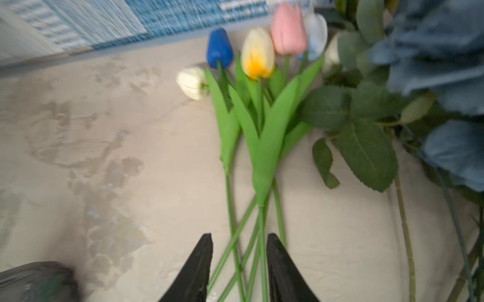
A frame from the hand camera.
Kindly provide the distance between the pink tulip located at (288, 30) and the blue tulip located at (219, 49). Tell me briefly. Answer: Around 82 mm.
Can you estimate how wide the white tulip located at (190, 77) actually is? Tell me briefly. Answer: Around 33 mm across.
